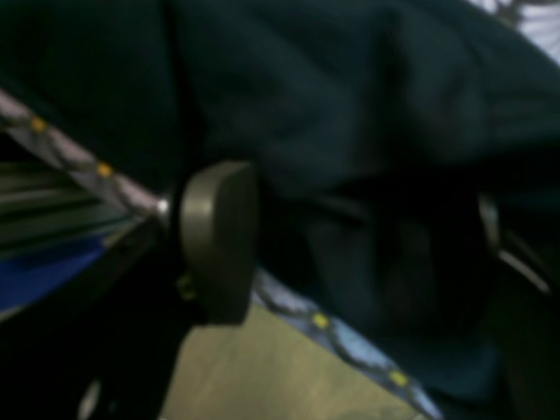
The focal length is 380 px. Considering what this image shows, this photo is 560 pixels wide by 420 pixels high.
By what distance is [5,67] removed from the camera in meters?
0.163

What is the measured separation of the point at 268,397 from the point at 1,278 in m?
0.892

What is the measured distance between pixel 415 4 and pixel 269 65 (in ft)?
0.141

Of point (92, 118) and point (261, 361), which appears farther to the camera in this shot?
point (261, 361)

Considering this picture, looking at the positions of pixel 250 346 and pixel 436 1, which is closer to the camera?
pixel 436 1

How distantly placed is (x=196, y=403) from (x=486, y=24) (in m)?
1.290

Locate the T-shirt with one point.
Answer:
(347, 73)

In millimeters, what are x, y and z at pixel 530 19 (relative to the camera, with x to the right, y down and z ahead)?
(73, -56, 103)

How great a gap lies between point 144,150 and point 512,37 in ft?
0.402

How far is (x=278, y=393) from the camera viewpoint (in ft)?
3.469

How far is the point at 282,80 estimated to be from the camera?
113 mm

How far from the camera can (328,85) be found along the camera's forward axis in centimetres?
10.8

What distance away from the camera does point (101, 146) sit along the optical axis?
0.499 feet

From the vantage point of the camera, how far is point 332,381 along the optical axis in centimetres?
98.1

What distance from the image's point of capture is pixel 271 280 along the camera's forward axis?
15.8cm

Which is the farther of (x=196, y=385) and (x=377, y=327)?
(x=196, y=385)

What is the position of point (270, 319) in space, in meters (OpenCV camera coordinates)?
(-0.022, 0.289, 1.023)

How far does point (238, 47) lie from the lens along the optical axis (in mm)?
117
